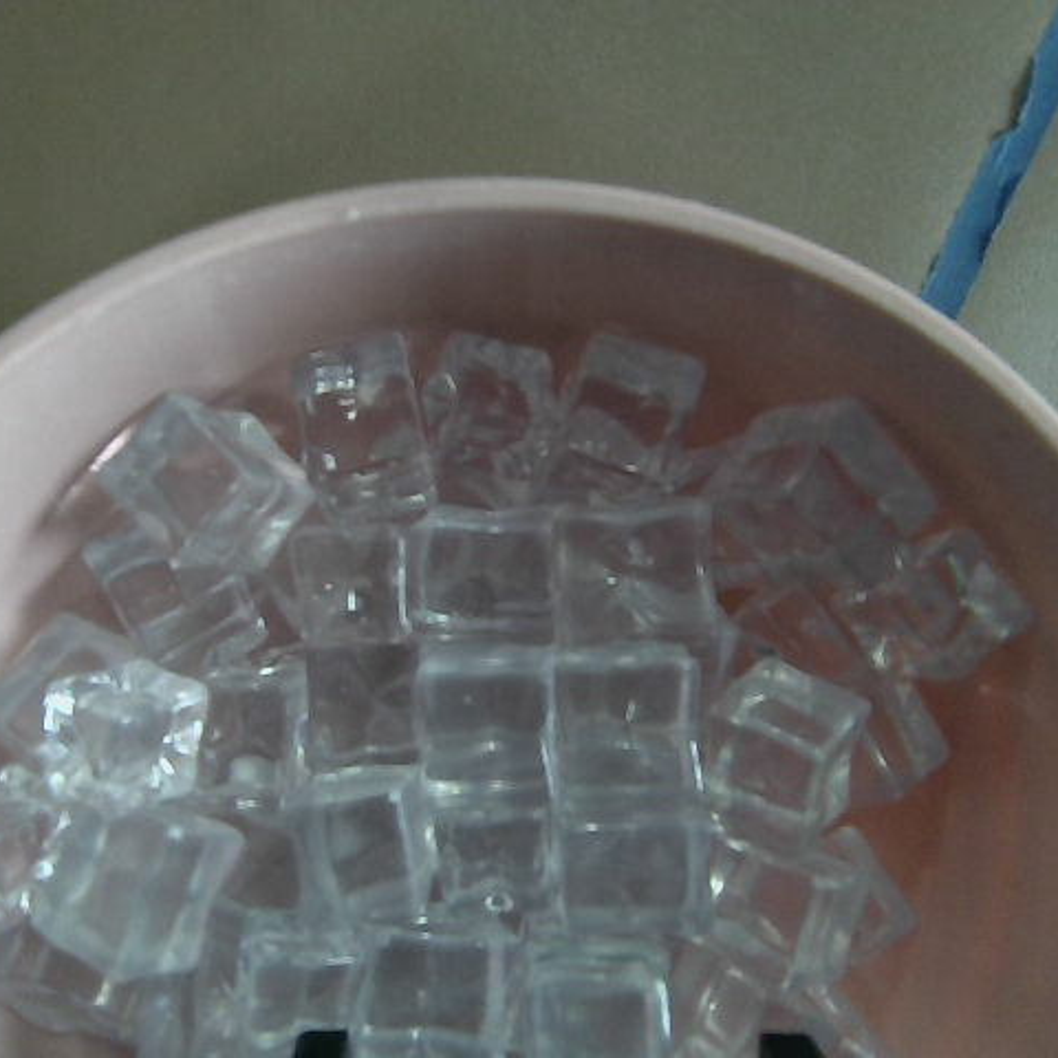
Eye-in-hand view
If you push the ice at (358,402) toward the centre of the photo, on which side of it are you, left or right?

left

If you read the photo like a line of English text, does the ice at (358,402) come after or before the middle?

before

